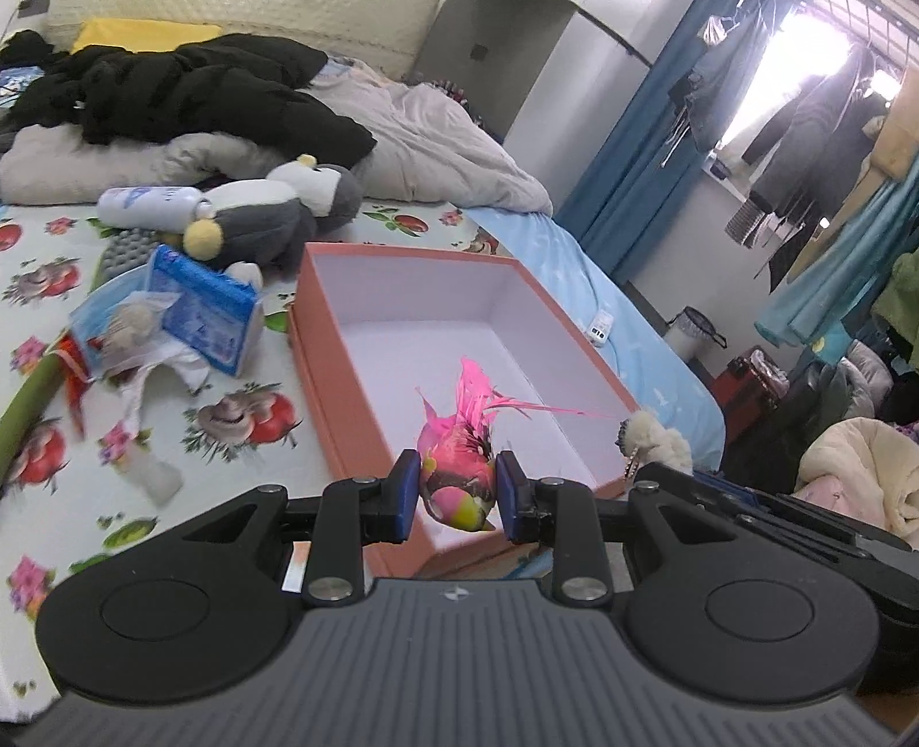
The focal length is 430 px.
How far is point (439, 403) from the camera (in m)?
0.502
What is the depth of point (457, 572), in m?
0.331
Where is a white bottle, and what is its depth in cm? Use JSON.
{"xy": [154, 208], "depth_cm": 40.7}
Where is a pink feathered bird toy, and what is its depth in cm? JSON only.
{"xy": [454, 447], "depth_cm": 14.9}
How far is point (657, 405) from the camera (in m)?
0.700
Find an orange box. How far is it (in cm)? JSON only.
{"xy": [384, 322], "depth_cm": 56.3}
